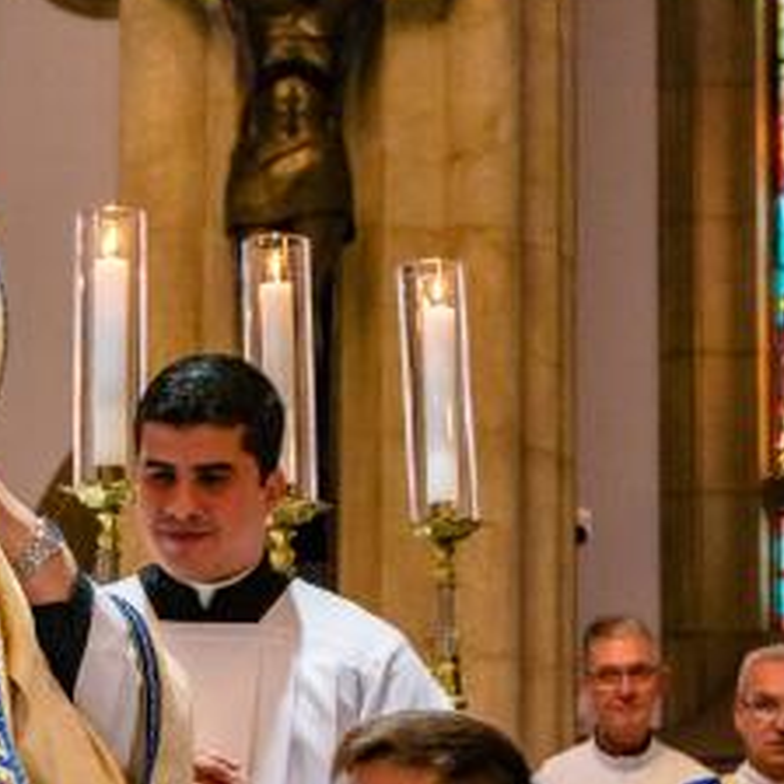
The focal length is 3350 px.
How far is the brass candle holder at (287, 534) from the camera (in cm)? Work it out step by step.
Edges: (314, 497), (274, 568)
Real size: about 12.1 cm
Apparent size = sqrt((314 - 274)^2 + (568 - 497)^2) = 81 px
Depth = focal length * real size / apparent size = 3350 * 12.1 / 81 = 500.4 cm
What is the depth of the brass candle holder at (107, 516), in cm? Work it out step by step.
Edges: (76, 476), (110, 579)
Real size: about 15.9 cm
Apparent size = sqrt((110 - 76)^2 + (579 - 476)^2) = 108 px
Depth = focal length * real size / apparent size = 3350 * 15.9 / 108 = 493.2 cm
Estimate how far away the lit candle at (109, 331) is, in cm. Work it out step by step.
Edges: (110, 223), (109, 466)
Real size: about 37.0 cm
Apparent size = sqrt((110 - 109)^2 + (466 - 223)^2) = 243 px
Depth = focal length * real size / apparent size = 3350 * 37.0 / 243 = 510.1 cm
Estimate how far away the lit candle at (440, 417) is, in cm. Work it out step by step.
Edges: (439, 305), (443, 504)
Real size: about 30.4 cm
Apparent size = sqrt((443 - 439)^2 + (504 - 305)^2) = 199 px
Depth = focal length * real size / apparent size = 3350 * 30.4 / 199 = 511.8 cm
